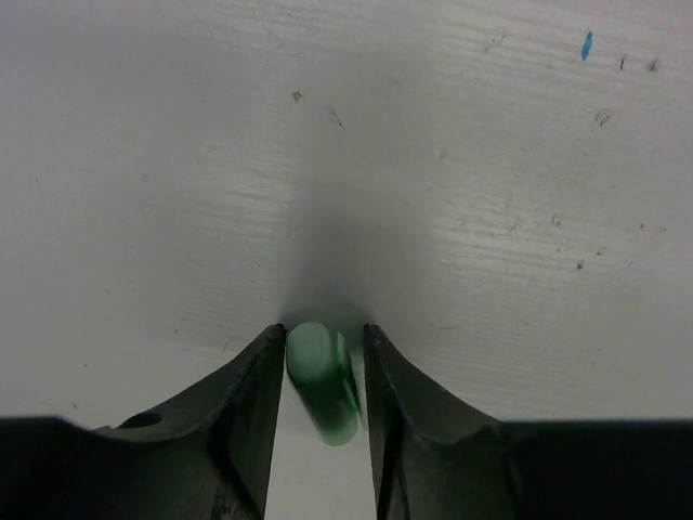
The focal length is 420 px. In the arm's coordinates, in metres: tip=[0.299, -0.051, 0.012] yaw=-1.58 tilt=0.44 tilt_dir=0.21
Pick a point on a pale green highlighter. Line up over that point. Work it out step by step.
Pale green highlighter: at (318, 363)
Going straight down, the gripper lands at: (329, 332)
Offset right in the picture ≈ -0.001 m
Offset up in the picture ≈ 0.001 m
Picture right, in the arm's axes = (cos(yaw), sin(yaw)) = (cos(-1.58), sin(-1.58)) = (-0.009, -1.000)
Picture up, in the arm's axes = (-sin(yaw), cos(yaw)) = (1.000, -0.009)
Move = offset right * picture right + offset up * picture up = -0.001 * (-0.009, -1.000) + 0.001 * (1.000, -0.009) = (0.001, 0.001) m
Target = tip + move = (0.299, -0.051) + (0.001, 0.001) = (0.300, -0.050) m
Length of the move = sqrt(0.001^2 + 0.001^2) = 0.001 m
Lined up before moving (within 0.02 m)? 0.001 < 0.02, so yes
